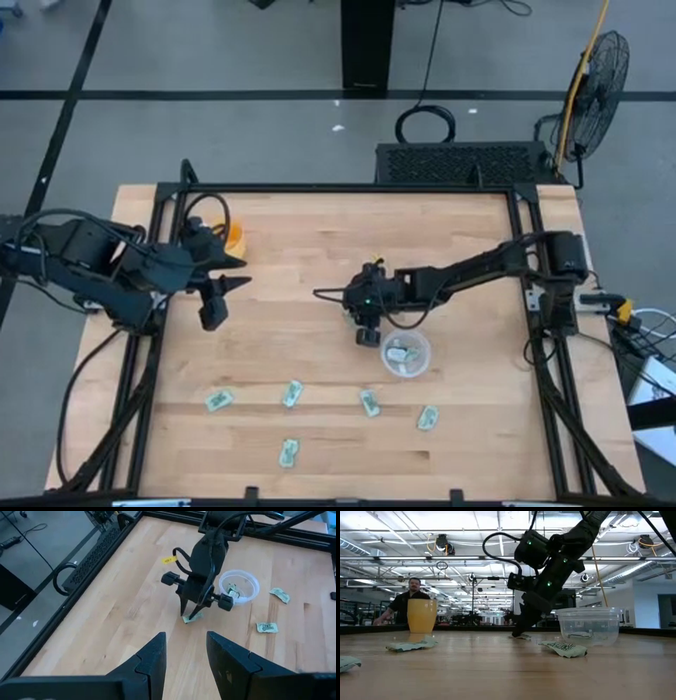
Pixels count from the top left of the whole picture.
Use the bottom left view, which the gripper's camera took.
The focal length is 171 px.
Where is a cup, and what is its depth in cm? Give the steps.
Location: (239, 587)
Opposite edges: (224, 573), (253, 599)
Size in the image = √((253 − 224)² + (599 − 573)²) = 39 px
Real size ≈ 10.6 cm
Distance = focal length × real size ÷ size in the image = 171 × 10.6 ÷ 39 = 46.5 cm
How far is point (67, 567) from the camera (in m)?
1.343
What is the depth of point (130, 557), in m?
0.589
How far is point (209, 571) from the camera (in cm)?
30.4
